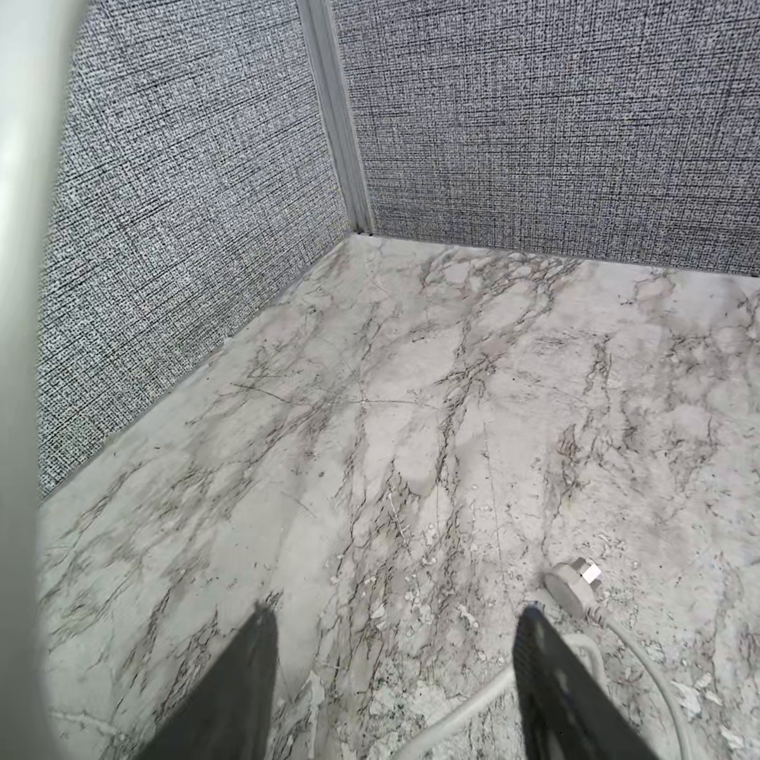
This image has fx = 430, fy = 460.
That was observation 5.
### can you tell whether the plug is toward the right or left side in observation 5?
right

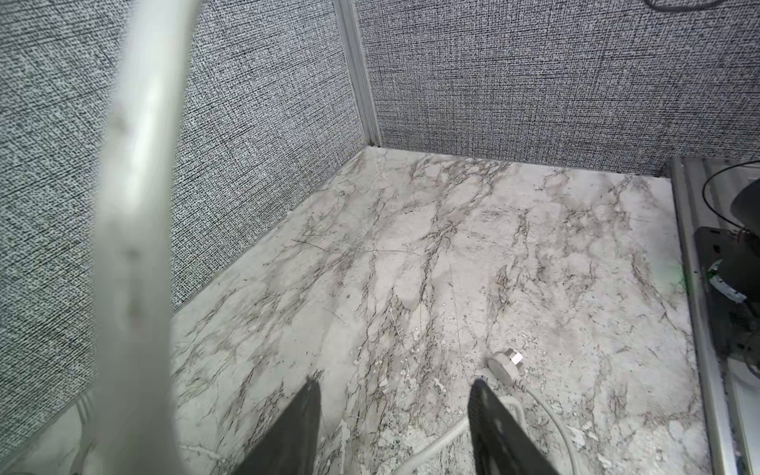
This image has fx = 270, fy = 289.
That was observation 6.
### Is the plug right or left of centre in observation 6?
right

